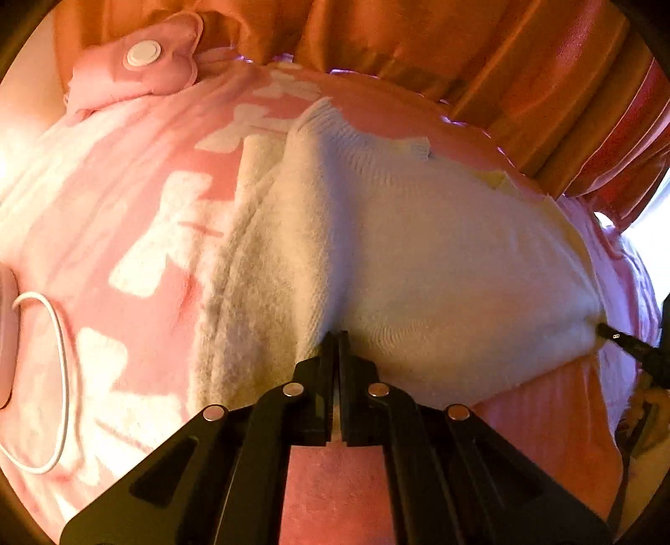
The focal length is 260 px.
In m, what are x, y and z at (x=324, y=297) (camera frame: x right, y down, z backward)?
(-0.005, 0.012, -0.128)

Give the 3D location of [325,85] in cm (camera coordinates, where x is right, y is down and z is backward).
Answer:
(-1.6, -31.0, -34.5)

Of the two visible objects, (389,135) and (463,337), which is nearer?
(463,337)

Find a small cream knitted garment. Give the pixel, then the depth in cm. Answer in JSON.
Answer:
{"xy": [419, 252], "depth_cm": 17.3}

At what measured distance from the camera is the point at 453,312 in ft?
0.503

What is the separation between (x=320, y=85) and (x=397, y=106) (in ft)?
0.449

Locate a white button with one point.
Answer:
(143,55)

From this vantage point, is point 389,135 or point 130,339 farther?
point 389,135

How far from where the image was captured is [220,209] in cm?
18.0

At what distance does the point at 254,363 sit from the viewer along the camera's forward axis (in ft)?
0.388

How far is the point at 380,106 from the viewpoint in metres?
0.354

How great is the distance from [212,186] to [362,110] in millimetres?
263

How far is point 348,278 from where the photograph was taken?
0.147m

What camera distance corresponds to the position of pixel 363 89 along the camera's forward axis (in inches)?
14.45

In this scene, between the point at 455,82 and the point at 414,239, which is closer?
the point at 414,239

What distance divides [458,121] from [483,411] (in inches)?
20.28

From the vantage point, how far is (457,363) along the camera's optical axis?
0.138 m

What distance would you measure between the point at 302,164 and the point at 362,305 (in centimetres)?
10.2

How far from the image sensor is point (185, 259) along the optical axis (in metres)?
0.153
